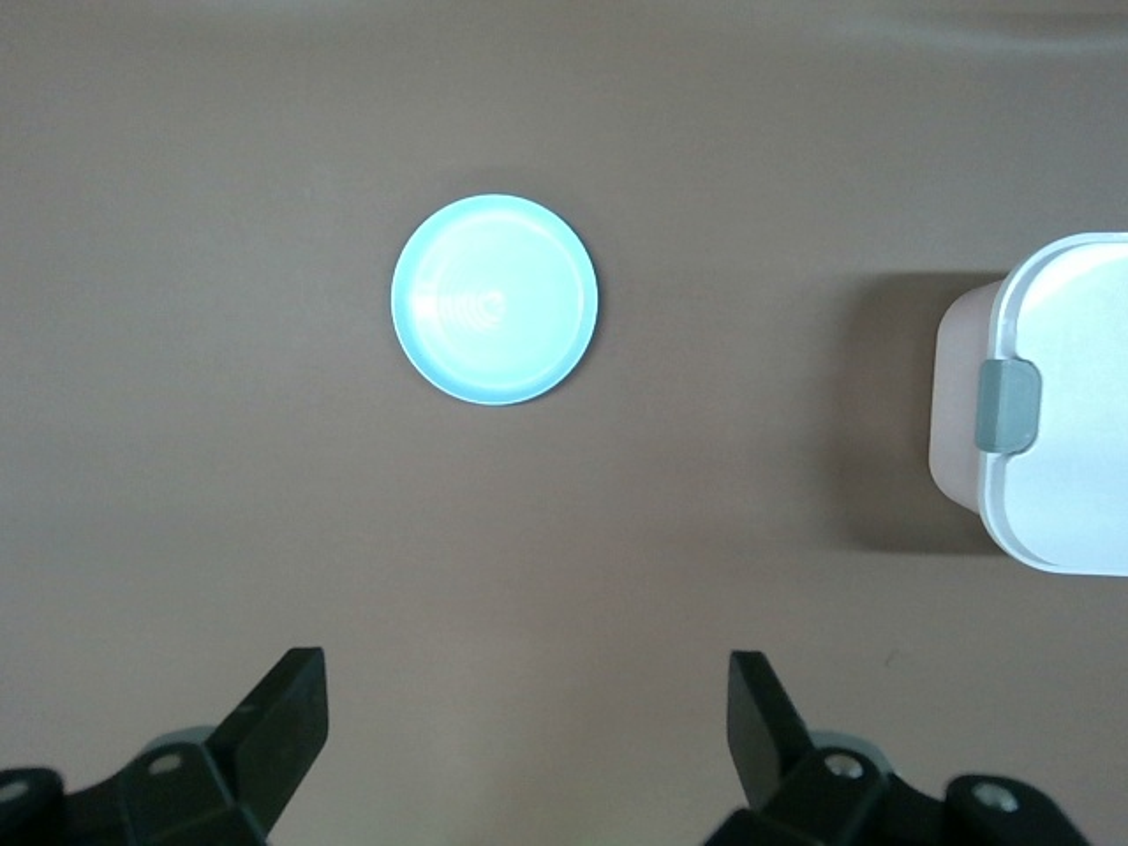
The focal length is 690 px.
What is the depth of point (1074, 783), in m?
0.656
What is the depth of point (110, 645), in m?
0.679
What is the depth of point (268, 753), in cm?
12.2
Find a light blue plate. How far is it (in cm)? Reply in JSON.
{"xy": [496, 295], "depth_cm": 62.3}
